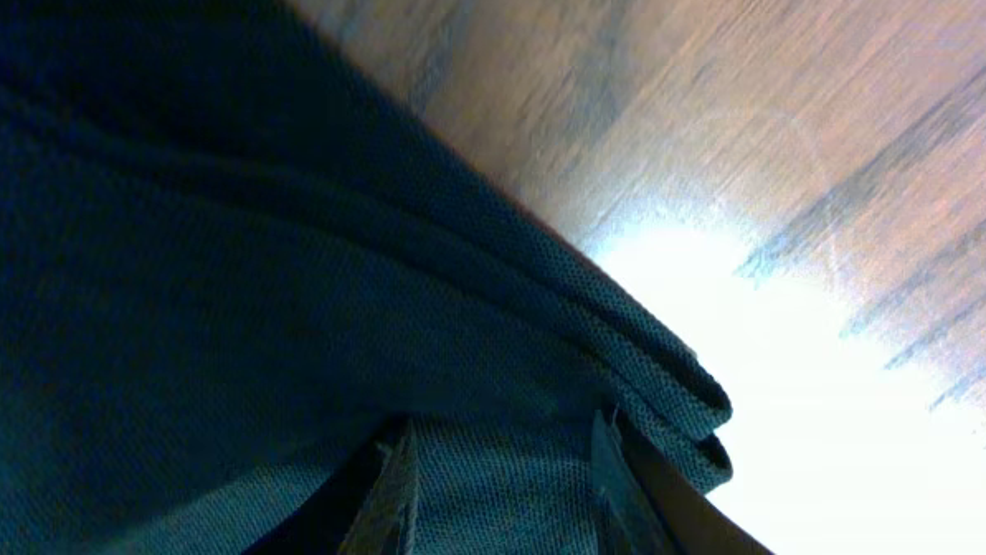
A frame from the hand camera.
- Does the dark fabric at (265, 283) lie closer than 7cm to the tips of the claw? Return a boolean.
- True
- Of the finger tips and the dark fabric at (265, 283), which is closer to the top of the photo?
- The dark fabric at (265, 283)
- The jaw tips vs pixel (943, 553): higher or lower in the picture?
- Higher
